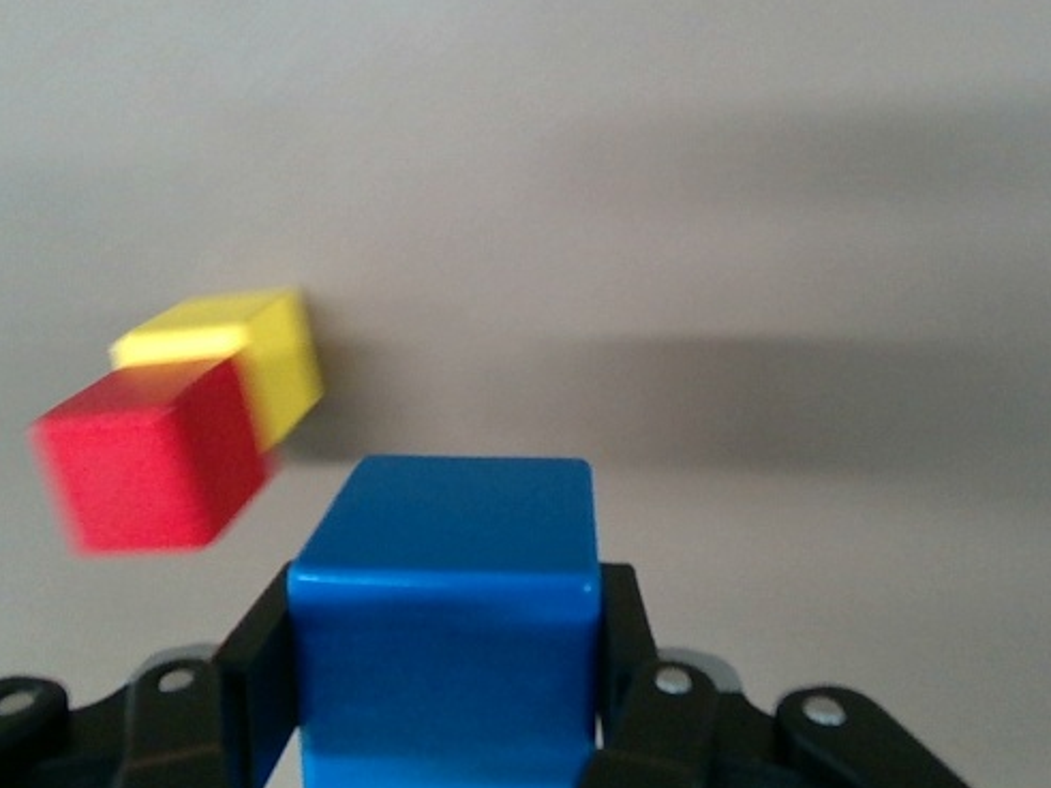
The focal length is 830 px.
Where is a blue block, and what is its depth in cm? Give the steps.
Position in the image: (448, 626)
Edges: (296, 637), (598, 637)
Size in pixels = 598 - 296 = 302 px
Real size ≈ 4.8 cm
Distance = focal length × real size / size in pixels = 830 × 4.8 / 302 = 13.2 cm
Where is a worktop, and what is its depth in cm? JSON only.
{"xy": [683, 46], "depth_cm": 27.9}
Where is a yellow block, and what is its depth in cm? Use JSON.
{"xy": [232, 352], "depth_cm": 28.3}
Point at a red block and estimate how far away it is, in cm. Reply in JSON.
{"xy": [150, 455], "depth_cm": 24.5}
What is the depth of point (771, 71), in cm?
27.7
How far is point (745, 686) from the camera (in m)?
0.355
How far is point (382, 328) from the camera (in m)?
0.330
